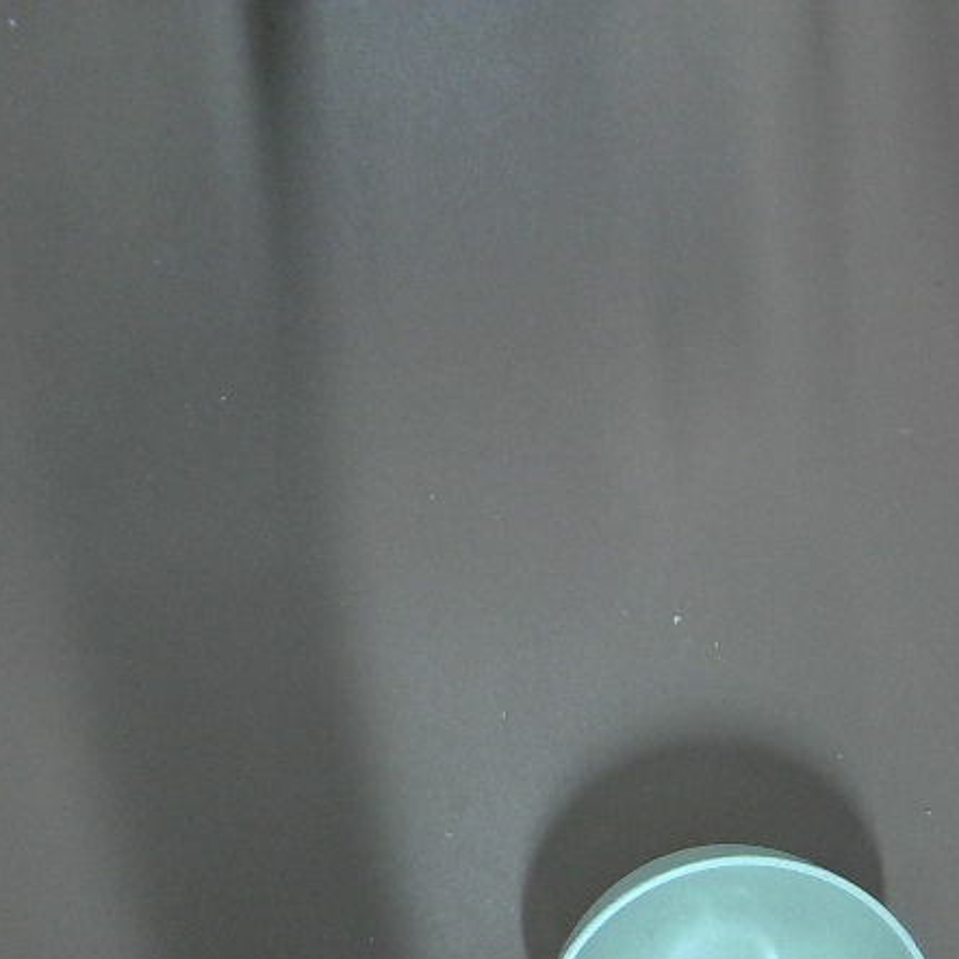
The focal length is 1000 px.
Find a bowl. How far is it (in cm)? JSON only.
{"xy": [719, 942], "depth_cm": 36.8}
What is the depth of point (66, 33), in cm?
35.0
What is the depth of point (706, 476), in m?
0.369
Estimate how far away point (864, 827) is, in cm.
37.7
